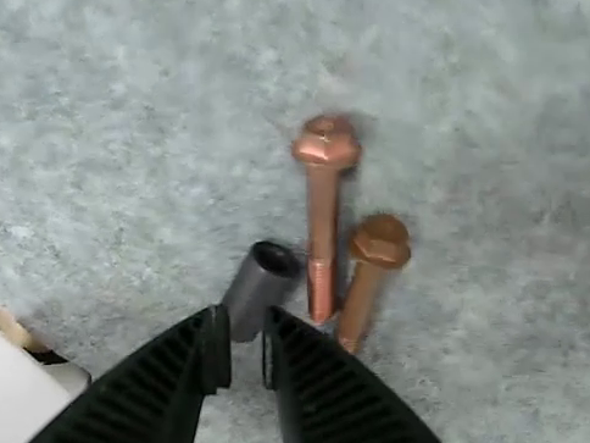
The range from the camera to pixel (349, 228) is 18.3 centimeters.
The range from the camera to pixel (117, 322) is 20.8 centimeters.
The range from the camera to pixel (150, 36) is 14.9 centimeters.
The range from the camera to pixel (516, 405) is 22.7 centimeters.
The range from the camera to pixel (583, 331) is 20.4 centimeters.
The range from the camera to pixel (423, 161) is 17.2 centimeters.
